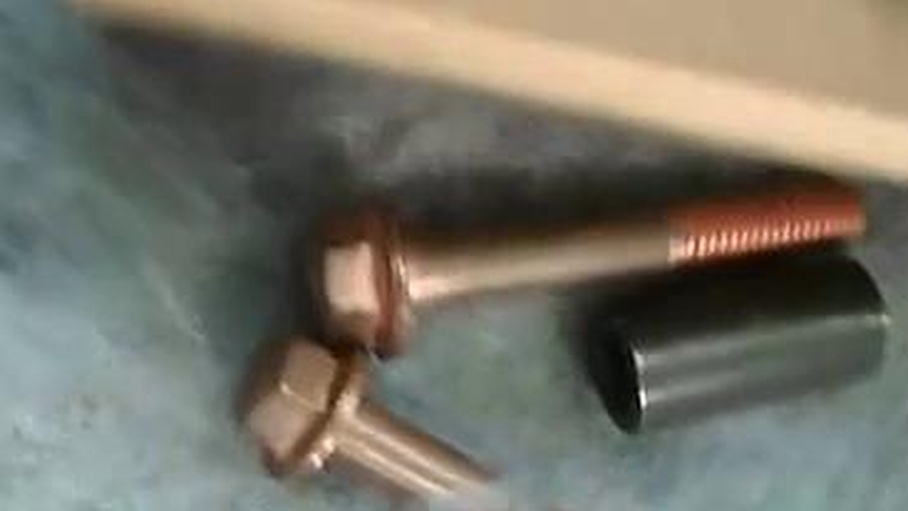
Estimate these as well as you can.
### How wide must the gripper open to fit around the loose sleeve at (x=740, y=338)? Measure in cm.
approx. 2.0 centimeters

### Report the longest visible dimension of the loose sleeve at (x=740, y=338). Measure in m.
approx. 0.041 meters

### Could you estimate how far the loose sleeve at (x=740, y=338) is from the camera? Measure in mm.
approx. 150 millimeters

